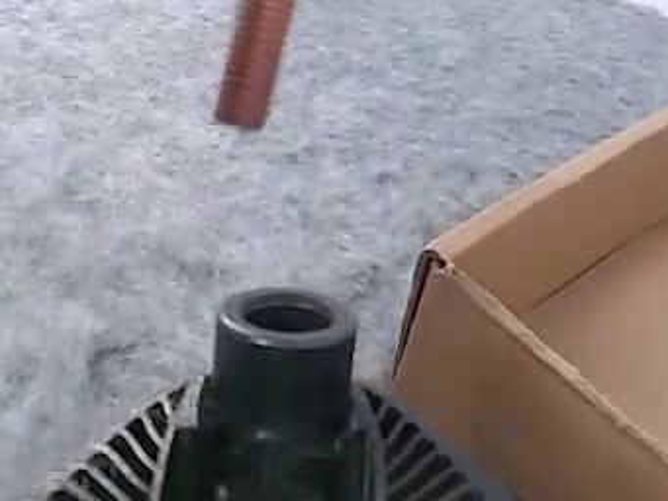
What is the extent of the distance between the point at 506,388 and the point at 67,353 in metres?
0.097

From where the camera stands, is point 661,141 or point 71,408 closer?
point 71,408

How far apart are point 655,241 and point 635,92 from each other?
0.114 m

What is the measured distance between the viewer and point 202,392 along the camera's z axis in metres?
0.117

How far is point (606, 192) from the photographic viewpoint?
22.8 centimetres

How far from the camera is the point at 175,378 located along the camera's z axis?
19.7cm

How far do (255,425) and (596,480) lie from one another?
77 mm

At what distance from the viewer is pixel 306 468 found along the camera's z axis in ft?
0.367

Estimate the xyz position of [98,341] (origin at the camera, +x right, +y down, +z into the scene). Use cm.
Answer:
(-5.4, 2.1, 20.3)

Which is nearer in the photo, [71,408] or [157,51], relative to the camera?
[71,408]

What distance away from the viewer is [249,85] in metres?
0.123

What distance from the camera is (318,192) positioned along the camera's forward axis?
0.266 m

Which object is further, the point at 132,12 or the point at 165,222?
the point at 132,12

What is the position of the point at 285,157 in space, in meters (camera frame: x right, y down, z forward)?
(-0.016, -0.030, 0.280)

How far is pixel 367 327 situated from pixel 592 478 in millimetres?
74

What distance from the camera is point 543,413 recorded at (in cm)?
16.3

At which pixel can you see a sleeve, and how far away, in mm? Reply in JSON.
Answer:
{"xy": [279, 398], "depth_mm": 109}

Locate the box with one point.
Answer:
(569, 357)

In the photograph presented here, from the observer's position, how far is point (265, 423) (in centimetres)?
11.0
